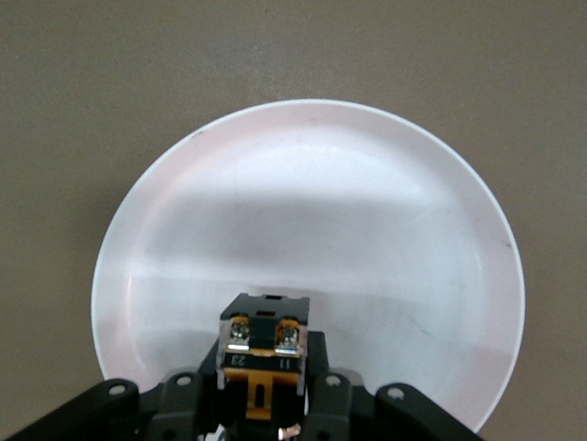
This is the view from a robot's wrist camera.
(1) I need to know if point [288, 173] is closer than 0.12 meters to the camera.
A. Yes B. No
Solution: B.
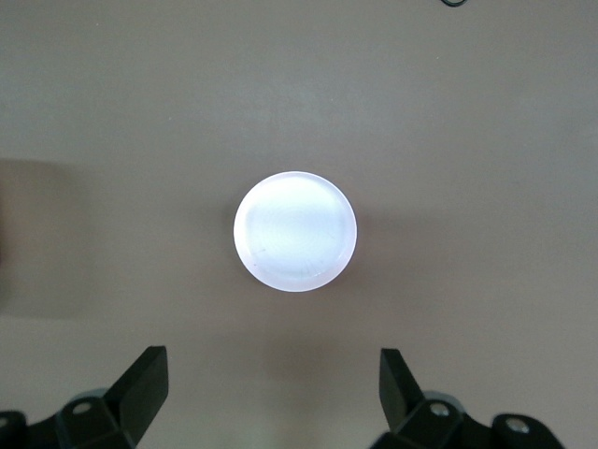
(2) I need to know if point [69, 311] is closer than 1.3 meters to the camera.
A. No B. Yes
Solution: B.
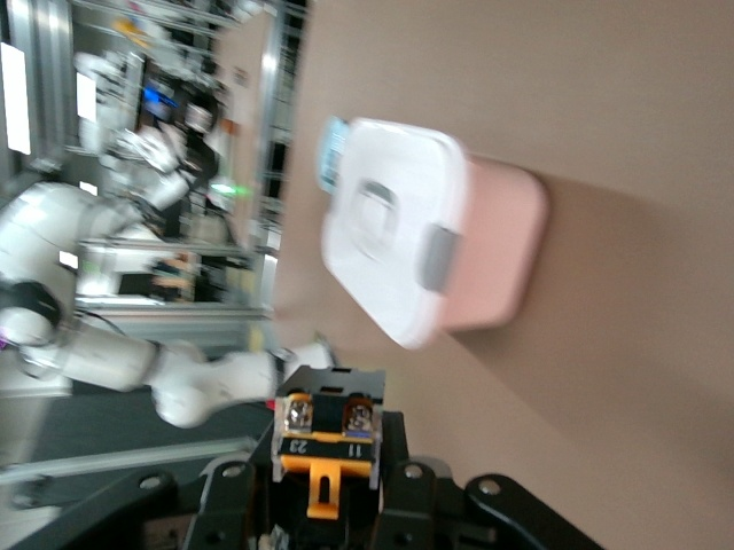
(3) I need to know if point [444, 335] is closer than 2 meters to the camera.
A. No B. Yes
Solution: B.
